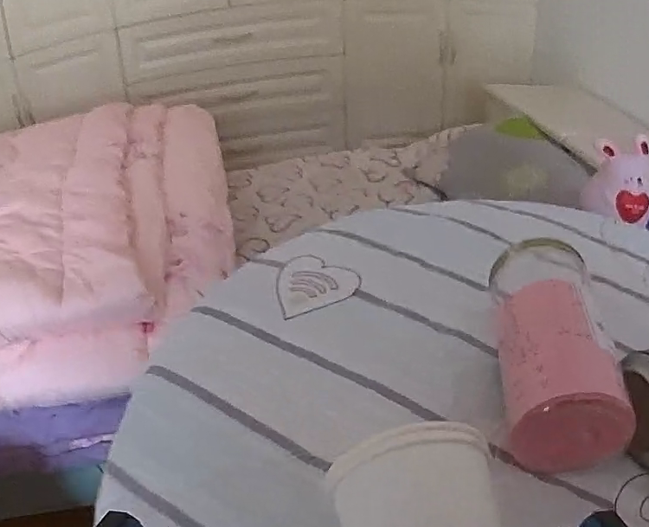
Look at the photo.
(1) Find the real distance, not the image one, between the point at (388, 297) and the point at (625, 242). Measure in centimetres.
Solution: I'd say 24.0 cm.
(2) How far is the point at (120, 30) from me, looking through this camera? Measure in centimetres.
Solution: Depth: 163.7 cm.
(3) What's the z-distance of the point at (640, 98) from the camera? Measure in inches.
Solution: The depth is 56.7 in.
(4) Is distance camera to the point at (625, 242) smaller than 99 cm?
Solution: yes
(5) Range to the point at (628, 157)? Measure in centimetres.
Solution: Somewhere near 65.5 cm.
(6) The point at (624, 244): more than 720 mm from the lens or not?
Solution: no
